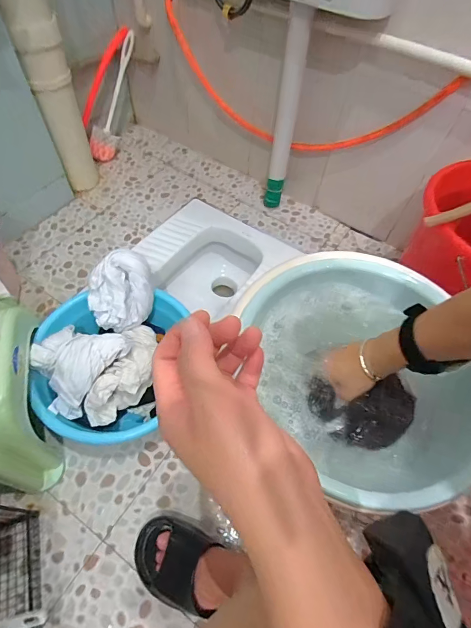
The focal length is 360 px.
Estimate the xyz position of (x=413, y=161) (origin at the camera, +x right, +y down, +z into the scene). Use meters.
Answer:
(0.457, -0.392, 0.913)

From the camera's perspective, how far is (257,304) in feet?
1.746

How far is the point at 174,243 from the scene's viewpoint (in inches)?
39.93

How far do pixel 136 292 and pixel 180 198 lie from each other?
0.543 metres

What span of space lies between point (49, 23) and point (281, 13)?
1.721ft

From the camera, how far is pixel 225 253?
3.776 feet

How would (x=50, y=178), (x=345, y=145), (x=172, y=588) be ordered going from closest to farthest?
1. (x=172, y=588)
2. (x=345, y=145)
3. (x=50, y=178)

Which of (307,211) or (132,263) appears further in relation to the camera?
(307,211)

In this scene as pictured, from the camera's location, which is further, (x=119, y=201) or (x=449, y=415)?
(x=119, y=201)

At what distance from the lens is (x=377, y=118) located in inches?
34.14

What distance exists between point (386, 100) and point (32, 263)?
3.120ft

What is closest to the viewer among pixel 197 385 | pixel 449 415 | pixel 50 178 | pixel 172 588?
pixel 197 385

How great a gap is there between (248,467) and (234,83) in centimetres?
108.4

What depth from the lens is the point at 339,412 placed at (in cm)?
48.5

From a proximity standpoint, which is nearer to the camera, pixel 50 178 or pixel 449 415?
pixel 449 415

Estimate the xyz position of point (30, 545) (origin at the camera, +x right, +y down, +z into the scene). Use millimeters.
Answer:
(-354, 399, 621)

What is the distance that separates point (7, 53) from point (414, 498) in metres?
1.059

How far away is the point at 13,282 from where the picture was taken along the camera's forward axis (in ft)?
2.975

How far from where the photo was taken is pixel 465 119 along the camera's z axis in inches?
29.74

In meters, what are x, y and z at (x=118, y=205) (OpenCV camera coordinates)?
(-0.354, -0.328, 1.079)

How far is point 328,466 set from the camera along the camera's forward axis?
1.502 ft

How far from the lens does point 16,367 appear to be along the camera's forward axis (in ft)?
1.937

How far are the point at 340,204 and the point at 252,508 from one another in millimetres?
1103
